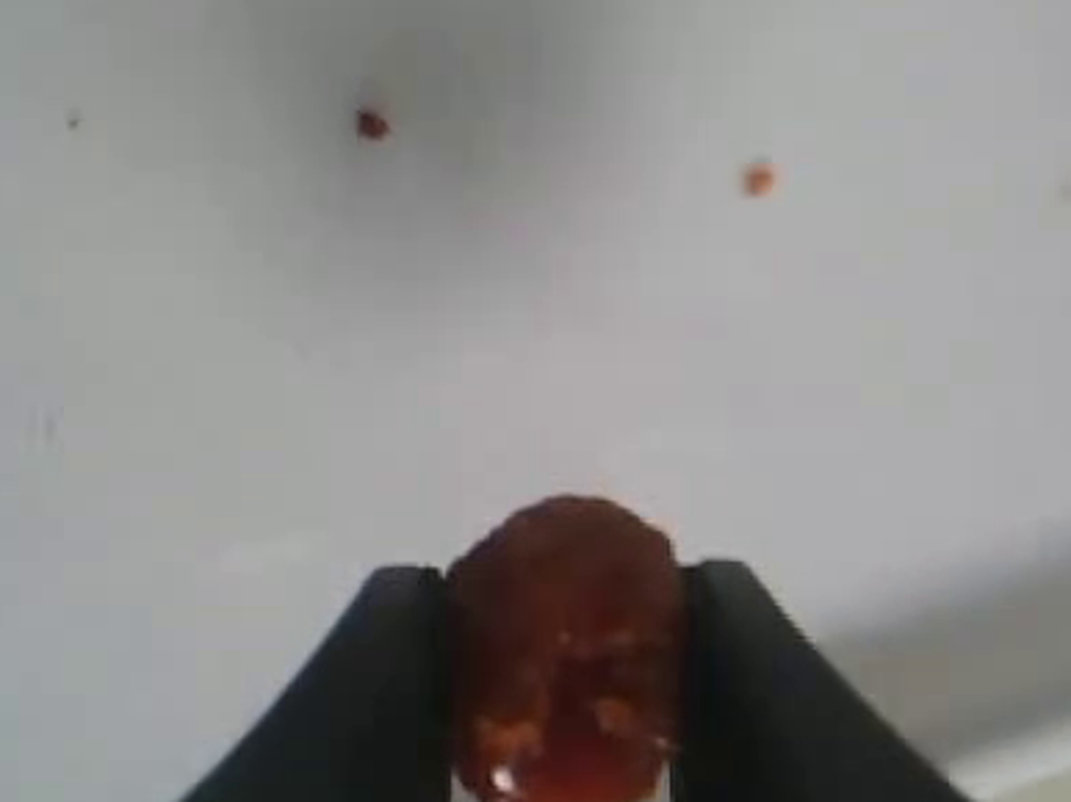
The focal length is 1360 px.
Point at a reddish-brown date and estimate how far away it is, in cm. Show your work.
Pixel: (565, 601)
Endpoints: (455, 660), (679, 660)
Apparent span = 679 - 455 = 224 px
Actual span ≈ 1.8 cm
Depth = focal length * actual span / apparent span = 1360 * 1.8 / 224 = 10.9 cm
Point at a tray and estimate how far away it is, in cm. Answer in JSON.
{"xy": [81, 355], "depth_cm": 14.1}
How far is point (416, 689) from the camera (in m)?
0.10
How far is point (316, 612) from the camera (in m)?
0.15
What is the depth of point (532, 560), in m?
0.11
